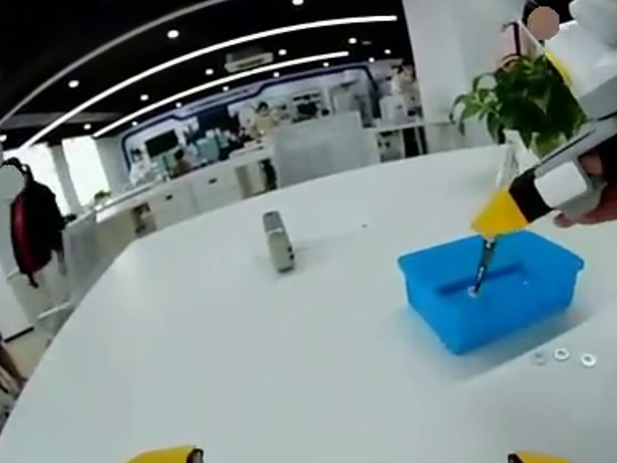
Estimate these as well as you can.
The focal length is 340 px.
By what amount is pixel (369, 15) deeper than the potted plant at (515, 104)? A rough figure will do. 375 centimeters
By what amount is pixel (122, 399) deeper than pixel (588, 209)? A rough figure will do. 16 centimeters
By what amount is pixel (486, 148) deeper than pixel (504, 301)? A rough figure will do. 88 centimeters
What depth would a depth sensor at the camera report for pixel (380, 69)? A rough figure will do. 527 centimeters
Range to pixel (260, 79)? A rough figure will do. 536 centimeters
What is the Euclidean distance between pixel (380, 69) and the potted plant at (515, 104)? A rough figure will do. 537 centimeters
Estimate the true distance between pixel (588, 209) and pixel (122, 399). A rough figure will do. 48 centimeters
